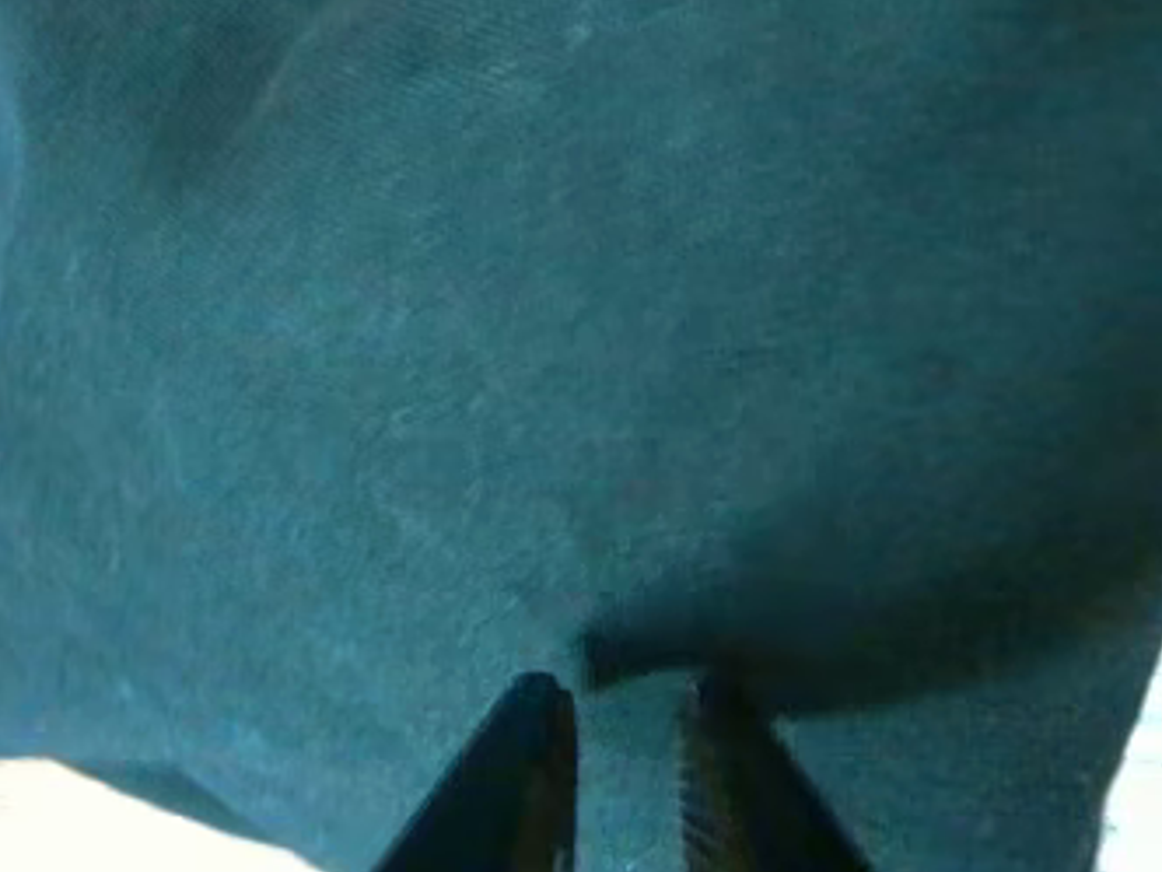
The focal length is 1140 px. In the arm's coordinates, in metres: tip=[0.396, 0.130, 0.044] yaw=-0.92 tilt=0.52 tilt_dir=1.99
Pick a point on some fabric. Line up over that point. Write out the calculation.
Fabric: pixel (316, 285)
Going straight down, the gripper lands at: (806, 522)
Error right in the image ~ -0.068 m
Error up in the image ~ 0.020 m
Image right, in the arm's axes = (cos(yaw), sin(yaw)) = (cos(-0.92), sin(-0.92)) = (0.606, -0.796)
Image up, in the arm's axes = (-sin(yaw), cos(yaw)) = (0.796, 0.606)
Move = error right * image right + error up * image up = -0.068 * (0.606, -0.796) + 0.020 * (0.796, 0.606) = (-0.025, 0.066) m
Goal = tip + move = (0.396, 0.130) + (-0.025, 0.066) = (0.371, 0.196) m
Distance to move = sqrt((-0.025)**2 + 0.066**2) = 0.071 m
Lined up before the move (within 0.02 m)? 0.071 >= 0.02, so no
